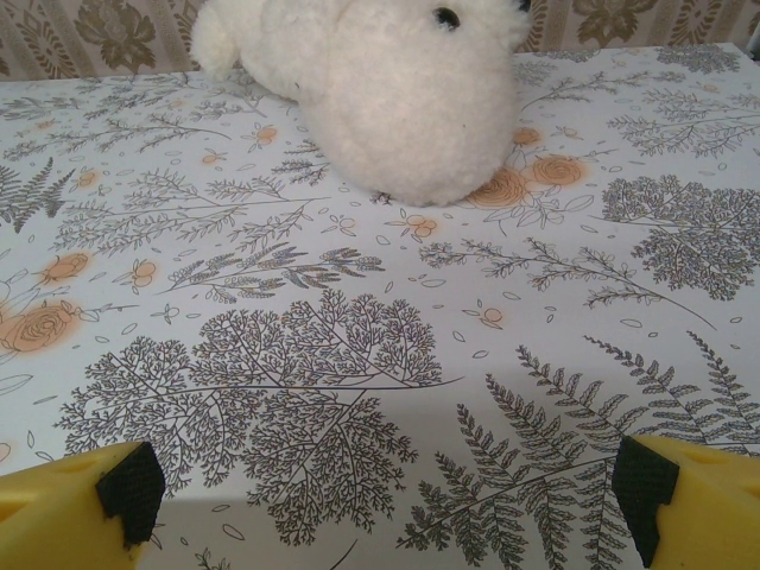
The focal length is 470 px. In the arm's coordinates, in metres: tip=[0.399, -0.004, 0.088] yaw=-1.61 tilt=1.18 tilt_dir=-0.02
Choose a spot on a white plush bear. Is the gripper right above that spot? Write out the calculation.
White plush bear: pixel (401, 88)
Where the gripper would land: (402, 552)
Offset right in the image ≈ 0.010 m
Offset up in the image ≈ 0.159 m
Image right, in the arm's axes = (cos(yaw), sin(yaw)) = (cos(-1.61), sin(-1.61)) = (-0.039, -0.999)
Image up, in the arm's axes = (-sin(yaw), cos(yaw)) = (0.999, -0.039)
Move = offset right × image right + offset up × image up = 0.010 × (-0.039, -0.999) + 0.159 × (0.999, -0.039) = (0.158, -0.016) m
Goal = tip + move = (0.399, -0.004) + (0.158, -0.016) = (0.557, -0.020) m
Length of the move = √(0.158² + (-0.016)²) = 0.159 m
Lined up (within 0.02 m)? 0.159 ≥ 0.02, so no
